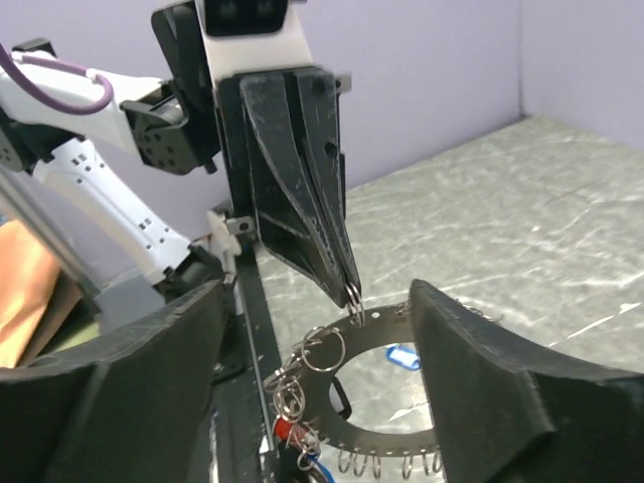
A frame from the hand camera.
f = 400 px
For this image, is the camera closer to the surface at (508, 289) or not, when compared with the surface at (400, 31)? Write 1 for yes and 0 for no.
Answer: 1
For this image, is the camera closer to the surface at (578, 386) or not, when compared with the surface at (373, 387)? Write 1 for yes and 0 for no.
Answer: 1
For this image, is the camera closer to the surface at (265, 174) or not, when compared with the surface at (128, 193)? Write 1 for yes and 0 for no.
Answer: 1
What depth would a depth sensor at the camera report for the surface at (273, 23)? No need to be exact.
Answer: 20 centimetres
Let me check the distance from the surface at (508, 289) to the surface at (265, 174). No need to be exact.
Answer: 43 centimetres
